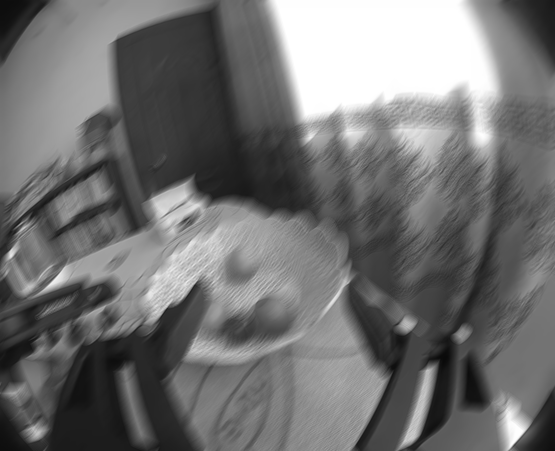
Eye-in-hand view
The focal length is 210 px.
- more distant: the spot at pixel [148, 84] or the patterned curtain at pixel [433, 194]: spot at pixel [148, 84]
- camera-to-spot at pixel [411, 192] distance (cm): 34.4
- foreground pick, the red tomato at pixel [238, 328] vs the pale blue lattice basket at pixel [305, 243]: red tomato
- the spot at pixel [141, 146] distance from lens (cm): 115.9
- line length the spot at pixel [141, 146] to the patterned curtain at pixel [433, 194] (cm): 155.0
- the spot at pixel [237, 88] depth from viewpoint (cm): 94.0
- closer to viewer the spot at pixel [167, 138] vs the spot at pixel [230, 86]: spot at pixel [230, 86]
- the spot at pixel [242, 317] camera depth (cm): 18.2
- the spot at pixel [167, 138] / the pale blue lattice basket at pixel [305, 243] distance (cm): 135.9
